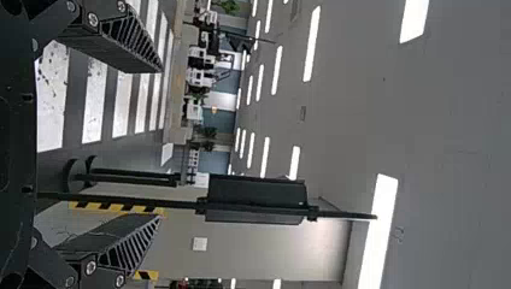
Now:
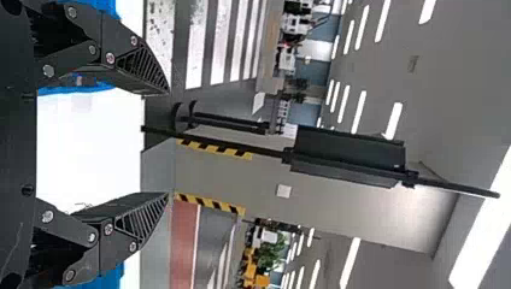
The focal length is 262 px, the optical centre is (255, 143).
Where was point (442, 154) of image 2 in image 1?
[335, 188]
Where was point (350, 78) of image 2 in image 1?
[254, 126]
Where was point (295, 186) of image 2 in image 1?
[211, 236]
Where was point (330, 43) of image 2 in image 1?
[234, 95]
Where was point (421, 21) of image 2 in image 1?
[304, 79]
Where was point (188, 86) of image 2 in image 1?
[85, 140]
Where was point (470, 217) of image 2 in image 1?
[362, 239]
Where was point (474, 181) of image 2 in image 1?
[360, 208]
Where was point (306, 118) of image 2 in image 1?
[217, 166]
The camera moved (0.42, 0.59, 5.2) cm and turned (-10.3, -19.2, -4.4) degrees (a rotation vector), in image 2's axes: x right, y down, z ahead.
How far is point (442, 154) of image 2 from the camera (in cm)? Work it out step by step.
In image 1: (335, 188)
Lens distortion: small
With the camera's turn undone = (335, 188) rotated by (10.3, 19.2, 4.4) degrees = (441, 154)
Parallax in x = 441 - 442 = -1 px, too small to triangulate
Estimated depth ~ 267.9 cm
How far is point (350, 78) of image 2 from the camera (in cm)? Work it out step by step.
In image 1: (254, 126)
Lens distortion: small
With the camera's turn undone = (254, 126) rotated by (10.3, 19.2, 4.4) degrees = (350, 78)
Parallax in x = 350 - 350 = 0 px, too small to triangulate
Estimated depth ~ 818.5 cm
